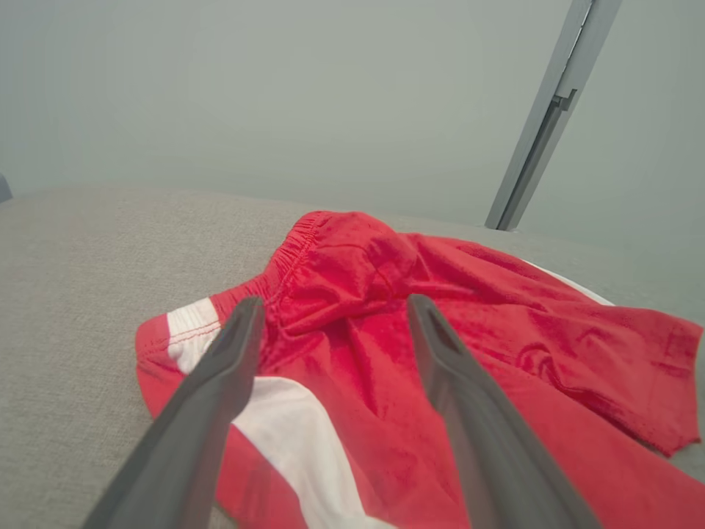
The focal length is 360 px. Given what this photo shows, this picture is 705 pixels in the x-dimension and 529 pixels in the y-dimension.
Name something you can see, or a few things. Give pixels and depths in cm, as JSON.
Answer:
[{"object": "garment", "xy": [385, 353], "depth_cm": 21.1}, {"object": "upright post", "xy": [547, 110], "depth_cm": 62.3}]

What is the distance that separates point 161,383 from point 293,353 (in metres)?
0.065

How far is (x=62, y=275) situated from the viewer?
249mm

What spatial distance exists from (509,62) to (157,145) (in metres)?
0.591

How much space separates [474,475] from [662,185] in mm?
857

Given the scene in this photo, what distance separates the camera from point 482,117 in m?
0.610

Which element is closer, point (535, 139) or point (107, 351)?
point (107, 351)

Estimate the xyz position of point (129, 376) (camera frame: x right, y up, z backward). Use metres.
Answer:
(-0.119, -0.060, -0.191)

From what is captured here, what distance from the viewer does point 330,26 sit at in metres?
0.521

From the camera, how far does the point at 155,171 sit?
24.83 inches

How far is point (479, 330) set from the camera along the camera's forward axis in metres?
0.230

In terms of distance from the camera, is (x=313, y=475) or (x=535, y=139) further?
(x=535, y=139)

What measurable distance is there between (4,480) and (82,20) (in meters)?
0.614

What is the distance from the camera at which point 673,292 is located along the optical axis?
352mm

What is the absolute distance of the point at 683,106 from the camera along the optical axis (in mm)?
605

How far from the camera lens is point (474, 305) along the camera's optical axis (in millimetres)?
253

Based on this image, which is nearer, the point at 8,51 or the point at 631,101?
the point at 8,51

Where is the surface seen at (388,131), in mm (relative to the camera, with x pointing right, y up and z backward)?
(61, 224, -615)
